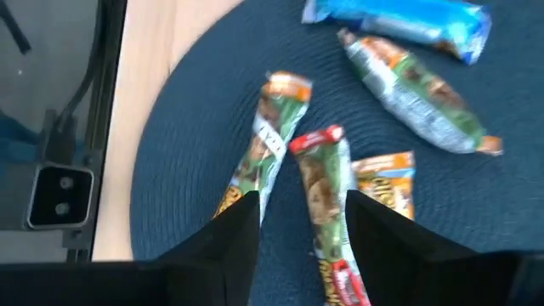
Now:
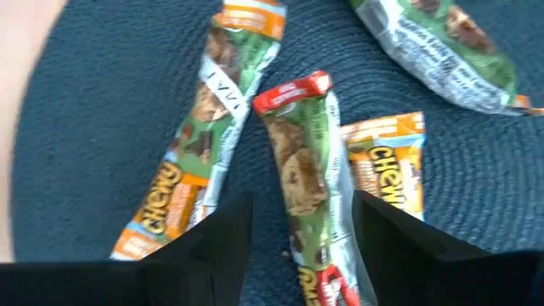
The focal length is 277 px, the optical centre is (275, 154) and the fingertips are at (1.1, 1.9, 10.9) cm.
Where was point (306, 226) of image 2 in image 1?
[324, 232]
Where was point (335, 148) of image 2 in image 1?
[345, 178]
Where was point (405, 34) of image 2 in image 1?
[399, 96]
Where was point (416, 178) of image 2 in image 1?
[406, 200]
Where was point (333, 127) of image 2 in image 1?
[344, 163]
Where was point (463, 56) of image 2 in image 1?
[441, 112]
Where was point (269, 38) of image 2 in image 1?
[301, 101]
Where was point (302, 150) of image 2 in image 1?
[322, 179]
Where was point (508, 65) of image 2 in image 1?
[474, 118]
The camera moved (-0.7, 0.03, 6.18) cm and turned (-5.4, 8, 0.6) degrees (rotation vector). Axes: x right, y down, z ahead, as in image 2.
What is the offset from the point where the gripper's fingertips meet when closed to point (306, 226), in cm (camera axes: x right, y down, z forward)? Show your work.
Match in image 1: (324, 232)
Lens distortion: small
Corrected for the turn = (324, 232) rotated by (5.4, -8, -0.6) degrees = (285, 203)
Disparity in y = 203 - 226 = -23 px
Pixels from centre = 203 - 154 = 49 px
Depth = (focal length × move down - pixels from centre × move ahead) / disparity = (277 × 0.03 - 49 × 6.18) / (-23) = (8.31 - 302.82) / (-23) = -294.51 / (-23) = 12.8 cm
Right of the camera = (x - centre x) × depth / focal length = (306 - 275) × 12.8 / 277 = 1.4 cm
Down from the camera = (y - centre y) × depth / focal length = (226 - 154) × 12.8 / 277 = 3.3 cm
From the fingertips = (right, down, depth) - fingertips = (1.4, 3.3, 12.8) - (1.1, 1.9, 10.9) = (0.3, 1.4, 1.9) cm
Between the fingers? no
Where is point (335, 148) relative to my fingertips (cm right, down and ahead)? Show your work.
Match in image 1: (345, 178)
Lens distortion: small
Corrected for the turn = (345, 178) rotated by (5.4, -8, -0.6) degrees = (305, 151)
Disparity in x = 305 - 335 = -30 px
Pixels from centre = 305 - 275 = 30 px
Depth = (focal length × move right - pixels from centre × move ahead) / disparity = (277 × (-0.7) - 30 × 6.18) / (-30) = (-193.9 - 185.4) / (-30) = -379.3 / (-30) = 12.6 cm
Right of the camera = (x - centre x) × depth / focal length = (335 - 275) × 12.6 / 277 = 2.7 cm
Down from the camera = (y - centre y) × depth / focal length = (148 - 154) × 12.6 / 277 = -0.3 cm
From the fingertips = (right, down, depth) - fingertips = (2.7, -0.3, 12.6) - (1.1, 1.9, 10.9) = (1.6, -2.2, 1.7) cm
Between the fingers? no
